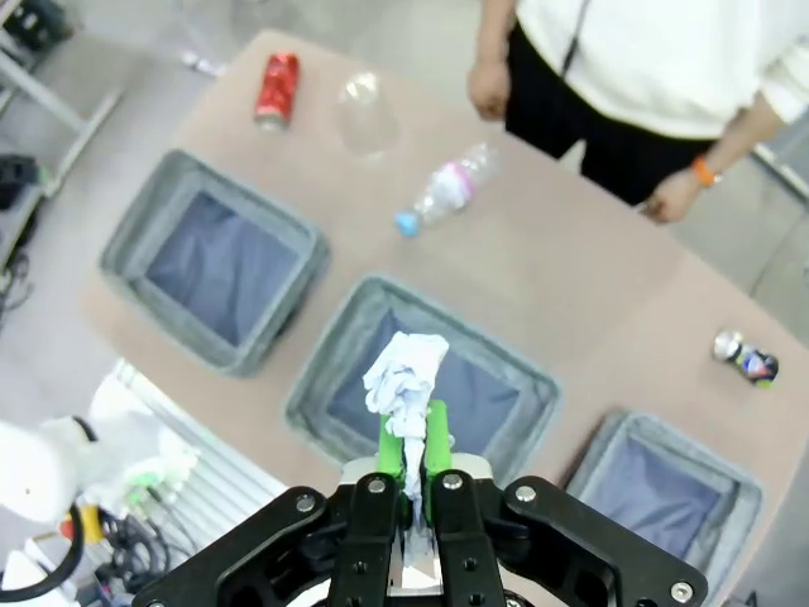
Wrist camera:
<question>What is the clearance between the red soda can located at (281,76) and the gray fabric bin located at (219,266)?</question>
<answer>9.4 cm.</answer>
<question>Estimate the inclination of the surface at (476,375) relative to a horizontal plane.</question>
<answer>3 degrees.</answer>
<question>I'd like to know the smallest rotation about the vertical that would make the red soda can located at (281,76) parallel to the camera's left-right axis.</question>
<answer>85 degrees.</answer>
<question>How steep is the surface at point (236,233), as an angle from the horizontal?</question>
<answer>2 degrees.</answer>
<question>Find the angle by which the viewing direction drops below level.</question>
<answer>80 degrees.</answer>
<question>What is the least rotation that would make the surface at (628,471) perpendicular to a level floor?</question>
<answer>89 degrees.</answer>
